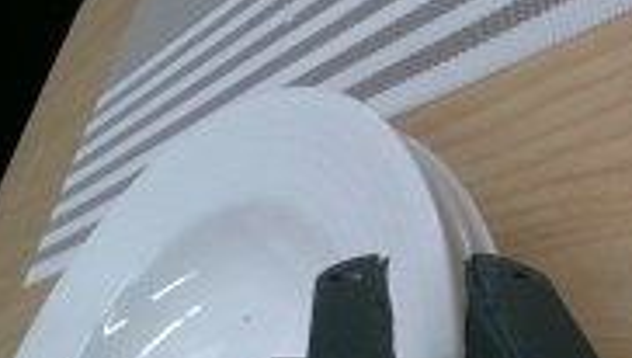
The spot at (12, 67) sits 143.9 centimetres from the camera.
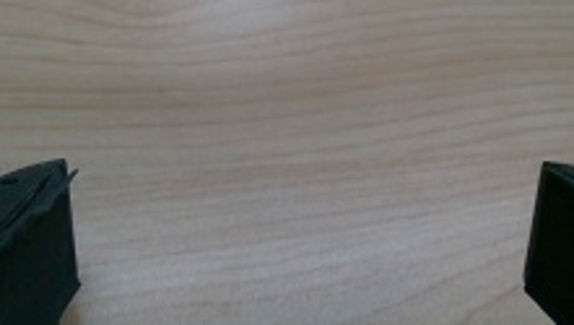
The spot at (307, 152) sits 13.8 centimetres from the camera.
